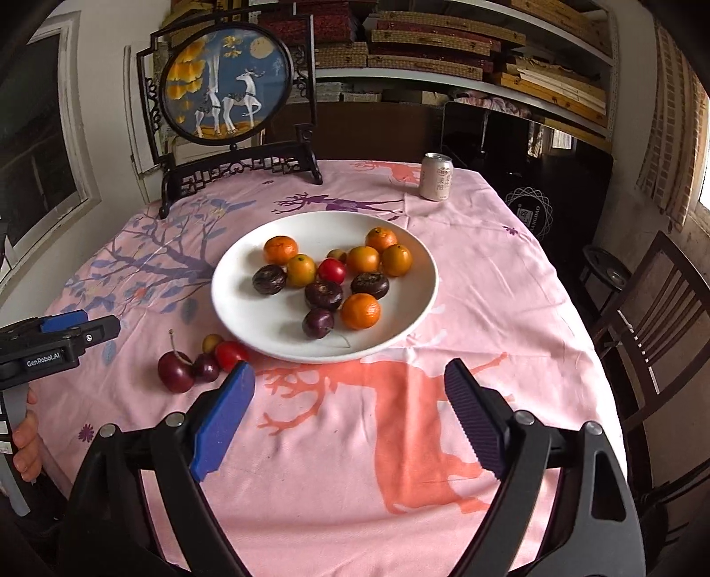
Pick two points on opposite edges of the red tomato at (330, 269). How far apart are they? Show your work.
Actual size ≈ 3.2 cm
Endpoints: (319, 266), (346, 274)
Apparent size = sqrt((346 - 319)^2 + (274 - 266)^2) = 28 px
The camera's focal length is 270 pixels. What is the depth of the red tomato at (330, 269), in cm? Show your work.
Distance from the camera = focal length * actual size / apparent size = 270 * 3.2 / 28 = 30.9 cm
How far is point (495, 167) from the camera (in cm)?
101.4
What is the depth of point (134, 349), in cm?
24.2
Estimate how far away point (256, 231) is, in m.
0.36
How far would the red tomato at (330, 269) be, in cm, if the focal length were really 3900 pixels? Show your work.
Distance from the camera = focal length * actual size / apparent size = 3900 * 3.2 / 28 = 445.7 cm
